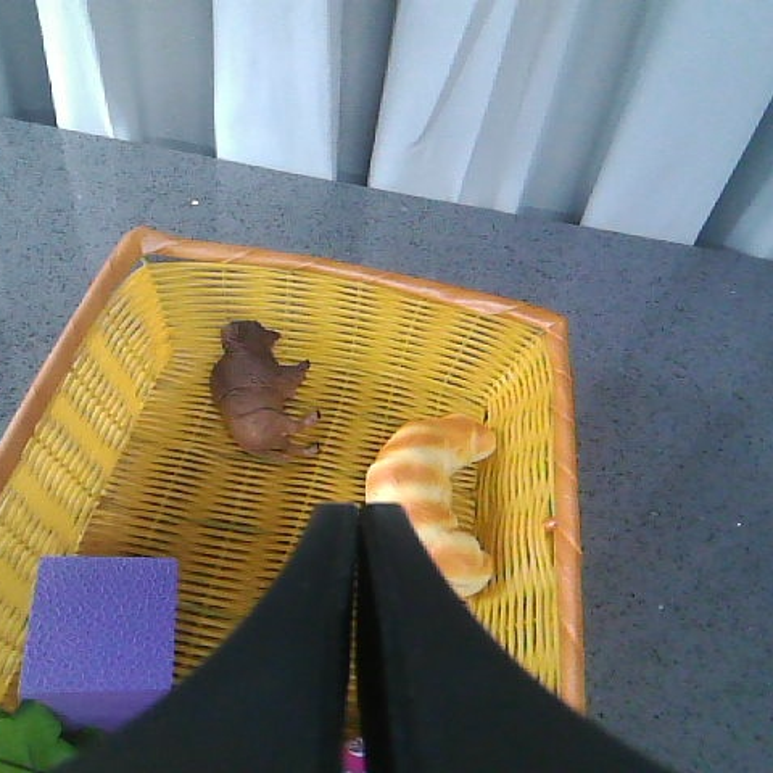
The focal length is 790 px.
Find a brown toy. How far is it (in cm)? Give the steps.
Pixel: (253, 387)
Endpoints: (248, 321), (276, 457)
Span in the image = sqrt((276 - 248)^2 + (457 - 321)^2) = 139 px
True span ≈ 8.6 cm
Depth = focal length * true span / span in the image = 790 * 8.6 / 139 = 48.9 cm
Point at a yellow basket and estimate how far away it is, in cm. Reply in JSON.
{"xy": [113, 462], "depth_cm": 45.5}
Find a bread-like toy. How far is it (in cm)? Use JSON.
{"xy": [414, 467], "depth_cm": 44.0}
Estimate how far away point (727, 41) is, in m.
0.525
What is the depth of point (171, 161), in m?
0.665
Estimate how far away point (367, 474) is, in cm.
45.1
